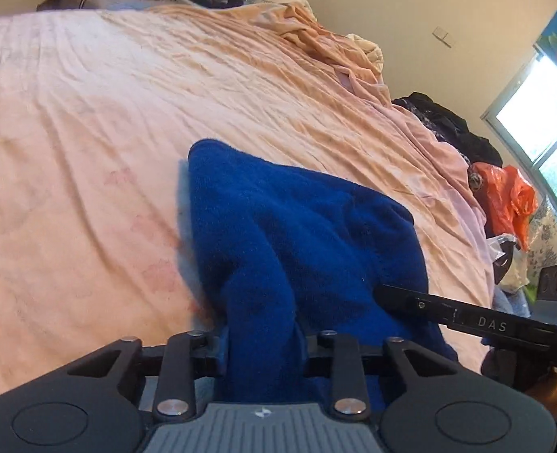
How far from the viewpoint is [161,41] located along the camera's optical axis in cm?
39.5

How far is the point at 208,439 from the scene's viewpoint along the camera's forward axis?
0.047 m

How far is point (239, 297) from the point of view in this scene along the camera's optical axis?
130 millimetres

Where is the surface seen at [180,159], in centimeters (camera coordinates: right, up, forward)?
(-7.5, 5.2, 22.0)

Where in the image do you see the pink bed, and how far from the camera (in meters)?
[65, 146], 0.167 meters

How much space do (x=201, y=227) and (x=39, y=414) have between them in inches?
5.25

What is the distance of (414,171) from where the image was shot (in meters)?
0.562

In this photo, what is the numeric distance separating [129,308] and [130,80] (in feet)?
0.854

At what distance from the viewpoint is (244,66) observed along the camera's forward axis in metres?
0.487

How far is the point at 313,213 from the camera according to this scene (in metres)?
0.219

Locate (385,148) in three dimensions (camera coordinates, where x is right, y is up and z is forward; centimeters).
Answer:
(21.0, 15.5, 55.4)

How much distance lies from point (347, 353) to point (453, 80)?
2299mm

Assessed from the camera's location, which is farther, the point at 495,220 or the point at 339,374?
the point at 495,220

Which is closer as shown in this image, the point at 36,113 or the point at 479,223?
the point at 36,113

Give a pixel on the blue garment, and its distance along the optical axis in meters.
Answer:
(299, 235), 0.190 meters

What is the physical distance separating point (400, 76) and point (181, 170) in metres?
2.183

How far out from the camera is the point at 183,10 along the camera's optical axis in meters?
0.606

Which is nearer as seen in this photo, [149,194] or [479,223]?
[149,194]

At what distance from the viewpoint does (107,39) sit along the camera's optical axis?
1.053 feet
